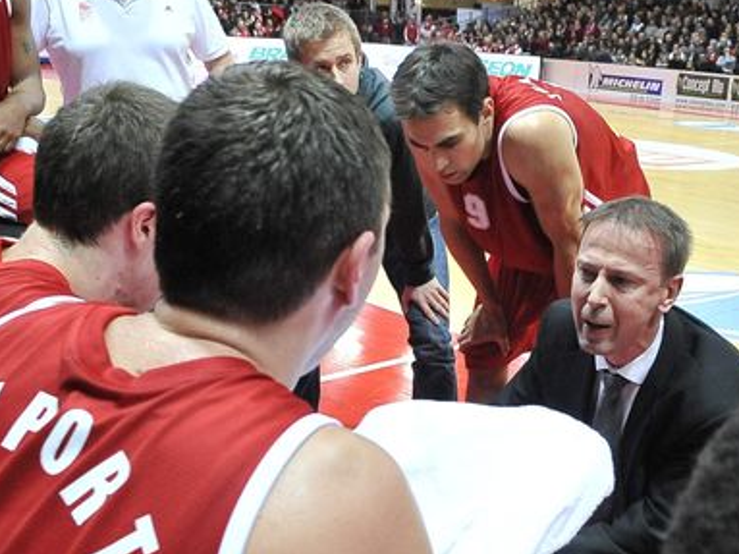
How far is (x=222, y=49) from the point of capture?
3463mm

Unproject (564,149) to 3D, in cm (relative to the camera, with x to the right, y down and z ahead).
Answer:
(53, -35, 265)

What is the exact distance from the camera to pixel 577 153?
2.82 m

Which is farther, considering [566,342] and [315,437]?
[566,342]

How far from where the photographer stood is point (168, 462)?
36.3 inches

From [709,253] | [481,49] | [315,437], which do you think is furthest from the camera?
[481,49]

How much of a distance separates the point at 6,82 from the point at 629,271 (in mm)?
1864

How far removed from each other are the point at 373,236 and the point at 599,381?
1224 millimetres

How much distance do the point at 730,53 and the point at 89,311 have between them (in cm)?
2052

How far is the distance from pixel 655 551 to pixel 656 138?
11227mm

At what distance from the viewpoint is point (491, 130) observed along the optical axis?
282 cm

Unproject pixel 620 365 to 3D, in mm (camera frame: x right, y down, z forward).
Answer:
(562, 199, 2149)

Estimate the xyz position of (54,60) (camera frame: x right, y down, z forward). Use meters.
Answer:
(-0.98, -0.68, 3.17)

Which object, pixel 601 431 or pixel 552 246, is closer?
pixel 601 431

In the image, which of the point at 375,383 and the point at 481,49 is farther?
the point at 481,49

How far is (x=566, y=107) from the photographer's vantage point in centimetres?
276

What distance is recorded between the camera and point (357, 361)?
4.47 metres

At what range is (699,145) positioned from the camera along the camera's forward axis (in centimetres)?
1189

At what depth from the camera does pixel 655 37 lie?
2237 cm

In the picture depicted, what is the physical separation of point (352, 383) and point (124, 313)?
119 inches

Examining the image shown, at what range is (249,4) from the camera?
23863 millimetres

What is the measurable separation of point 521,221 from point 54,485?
7.05 feet

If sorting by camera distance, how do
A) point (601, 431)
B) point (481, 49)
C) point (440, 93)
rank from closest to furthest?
point (601, 431) → point (440, 93) → point (481, 49)
